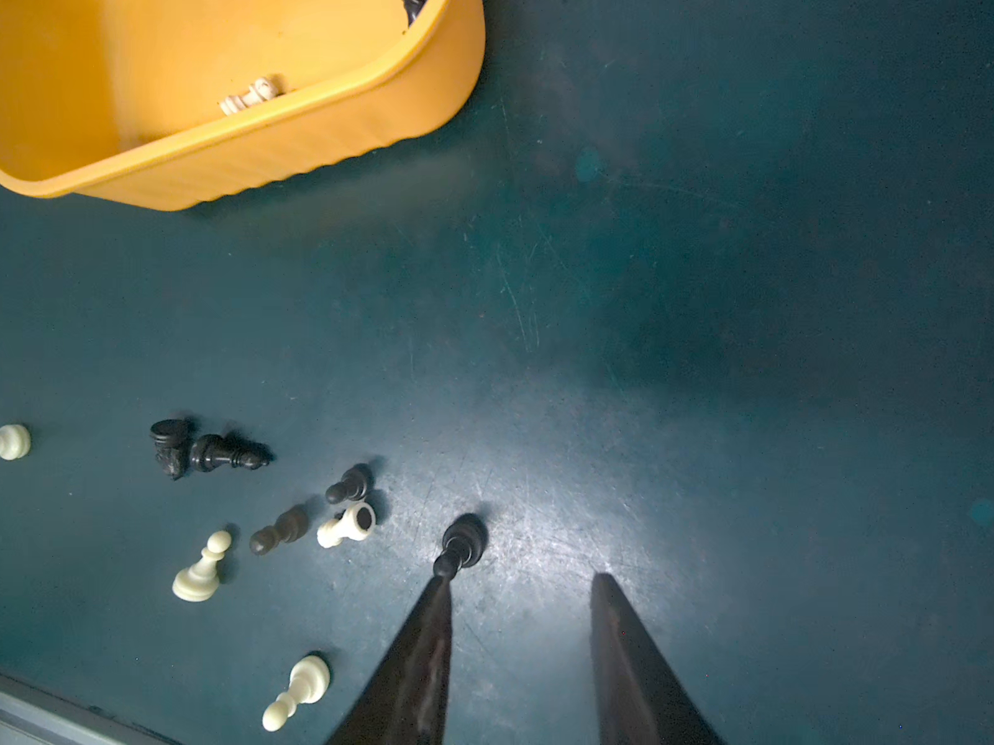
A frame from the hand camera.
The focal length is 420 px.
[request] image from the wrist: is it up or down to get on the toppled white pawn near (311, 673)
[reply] Down from the camera's view.
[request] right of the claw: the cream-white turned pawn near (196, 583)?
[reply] No.
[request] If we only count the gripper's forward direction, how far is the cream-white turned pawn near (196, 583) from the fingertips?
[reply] Roughly 9.6 centimetres.
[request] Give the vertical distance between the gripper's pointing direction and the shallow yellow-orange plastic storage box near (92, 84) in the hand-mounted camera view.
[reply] Estimate: 11.5 centimetres up.
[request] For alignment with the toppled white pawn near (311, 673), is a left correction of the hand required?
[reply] Yes.
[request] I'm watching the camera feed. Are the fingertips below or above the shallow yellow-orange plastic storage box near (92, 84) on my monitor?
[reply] The fingertips appear below the shallow yellow-orange plastic storage box near (92, 84) in the 2D image.
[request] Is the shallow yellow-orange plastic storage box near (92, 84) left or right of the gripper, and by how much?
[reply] From here, 23.3 centimetres to the left.
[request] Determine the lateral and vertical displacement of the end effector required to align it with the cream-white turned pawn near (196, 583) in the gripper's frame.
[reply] You'd move 17.7 centimetres to the left and 12.0 centimetres down.
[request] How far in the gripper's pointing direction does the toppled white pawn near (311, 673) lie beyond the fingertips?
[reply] Roughly 7.1 centimetres ahead of the tips.
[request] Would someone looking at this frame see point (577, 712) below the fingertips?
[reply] Yes.
